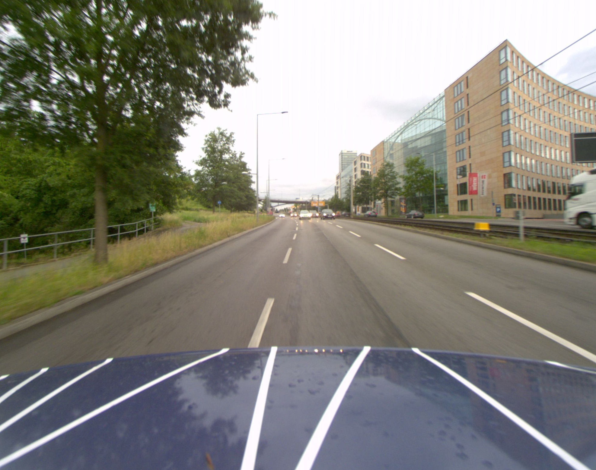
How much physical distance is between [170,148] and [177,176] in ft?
46.4

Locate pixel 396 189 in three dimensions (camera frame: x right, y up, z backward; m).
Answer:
(24.92, 11.81, -72.63)

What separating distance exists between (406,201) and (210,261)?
59652mm

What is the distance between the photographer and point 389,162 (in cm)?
6940

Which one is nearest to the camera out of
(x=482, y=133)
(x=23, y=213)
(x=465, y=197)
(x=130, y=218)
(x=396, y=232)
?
(x=396, y=232)

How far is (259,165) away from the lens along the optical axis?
27.2 meters

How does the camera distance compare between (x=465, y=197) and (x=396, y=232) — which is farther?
(x=465, y=197)

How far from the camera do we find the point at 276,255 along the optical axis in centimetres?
971

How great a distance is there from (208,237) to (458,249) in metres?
9.85

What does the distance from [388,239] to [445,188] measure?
4642 centimetres

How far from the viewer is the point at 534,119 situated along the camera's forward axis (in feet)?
173

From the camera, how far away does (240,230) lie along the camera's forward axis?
17.4 m

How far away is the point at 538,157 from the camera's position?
53935 mm

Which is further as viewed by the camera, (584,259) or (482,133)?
(482,133)

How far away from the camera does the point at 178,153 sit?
7.87 m

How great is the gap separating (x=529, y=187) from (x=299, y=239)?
55.1 meters

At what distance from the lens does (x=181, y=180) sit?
2059 cm

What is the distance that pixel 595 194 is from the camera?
17.8m

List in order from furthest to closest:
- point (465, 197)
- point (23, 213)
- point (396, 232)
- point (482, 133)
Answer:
point (465, 197) → point (482, 133) → point (23, 213) → point (396, 232)

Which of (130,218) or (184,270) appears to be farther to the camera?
(130,218)

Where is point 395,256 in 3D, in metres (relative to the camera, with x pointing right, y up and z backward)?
(3.01, -0.65, -9.07)

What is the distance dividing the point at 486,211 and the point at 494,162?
8766 millimetres

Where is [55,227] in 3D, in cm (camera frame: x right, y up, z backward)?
(-2004, 58, -2101)
